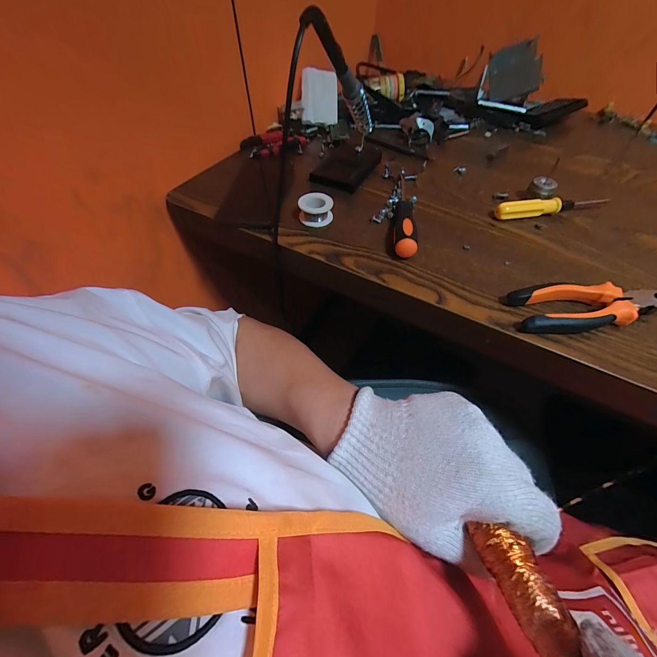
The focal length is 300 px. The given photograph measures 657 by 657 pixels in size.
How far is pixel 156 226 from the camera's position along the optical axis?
44.8cm

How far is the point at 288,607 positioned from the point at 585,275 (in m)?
0.395

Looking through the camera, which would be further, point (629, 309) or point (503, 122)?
point (503, 122)

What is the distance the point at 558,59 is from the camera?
569mm

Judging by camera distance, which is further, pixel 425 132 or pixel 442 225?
pixel 425 132

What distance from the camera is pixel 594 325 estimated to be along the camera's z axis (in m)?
0.276

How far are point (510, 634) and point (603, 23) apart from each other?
2.847 ft

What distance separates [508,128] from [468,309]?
1.502ft

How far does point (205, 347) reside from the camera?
260mm

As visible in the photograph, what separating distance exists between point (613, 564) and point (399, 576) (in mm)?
287

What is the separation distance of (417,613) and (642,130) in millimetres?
814

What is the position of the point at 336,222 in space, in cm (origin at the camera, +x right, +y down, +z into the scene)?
(1.1, -13.6, 38.6)

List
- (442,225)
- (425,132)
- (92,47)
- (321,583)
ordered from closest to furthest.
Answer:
(321,583), (92,47), (442,225), (425,132)

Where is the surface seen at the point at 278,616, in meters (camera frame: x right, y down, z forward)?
(-0.020, 0.113, 0.118)

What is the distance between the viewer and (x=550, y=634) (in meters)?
0.134

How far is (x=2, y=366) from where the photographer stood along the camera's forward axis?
133mm

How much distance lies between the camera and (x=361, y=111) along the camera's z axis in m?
0.408

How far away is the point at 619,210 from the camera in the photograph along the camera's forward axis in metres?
0.398

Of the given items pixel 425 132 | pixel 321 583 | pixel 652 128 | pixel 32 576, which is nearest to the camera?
pixel 32 576

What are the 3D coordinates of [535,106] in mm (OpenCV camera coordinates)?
(379, -405, 550)

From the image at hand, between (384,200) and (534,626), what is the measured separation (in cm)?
40.8

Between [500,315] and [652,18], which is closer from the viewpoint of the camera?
[500,315]

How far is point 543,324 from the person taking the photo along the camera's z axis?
0.273 meters
